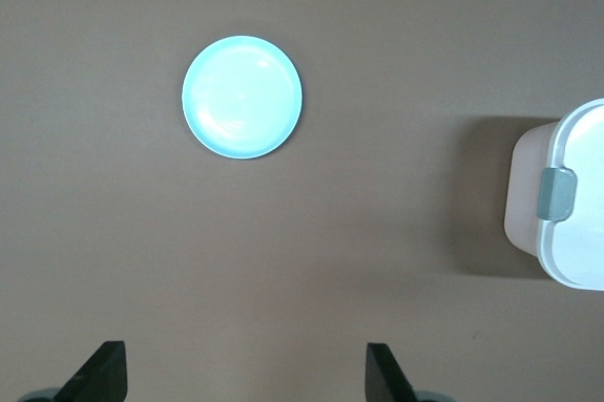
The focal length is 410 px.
(1) I want to know how far the white lidded box at x=566, y=239 is from the blue plate at x=243, y=98.
Solution: 0.483 m
(2) Determine whether the blue plate at x=243, y=98 is narrower than 0.4 m. Write 1 for yes and 0 for no.
Solution: 1
(3) At what distance from the camera does the blue plate at x=243, y=98 appear?
Solution: 0.637 m
